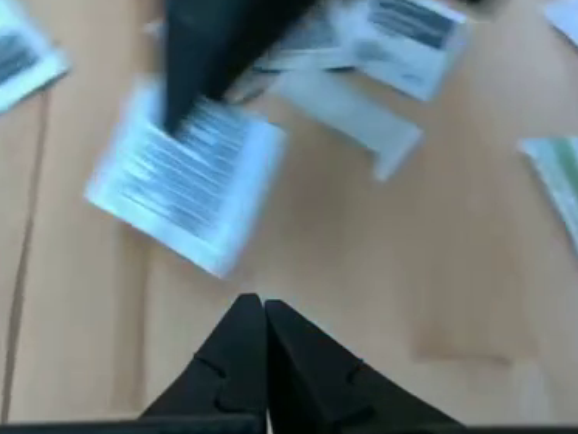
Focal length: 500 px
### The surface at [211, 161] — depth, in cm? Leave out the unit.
15.0

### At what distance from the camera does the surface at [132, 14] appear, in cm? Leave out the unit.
22.1

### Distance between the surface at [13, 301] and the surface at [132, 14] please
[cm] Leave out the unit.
13.7

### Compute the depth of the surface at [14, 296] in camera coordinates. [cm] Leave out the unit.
16.1

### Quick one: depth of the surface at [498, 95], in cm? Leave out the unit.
22.4

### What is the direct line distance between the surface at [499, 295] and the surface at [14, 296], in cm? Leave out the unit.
16.8

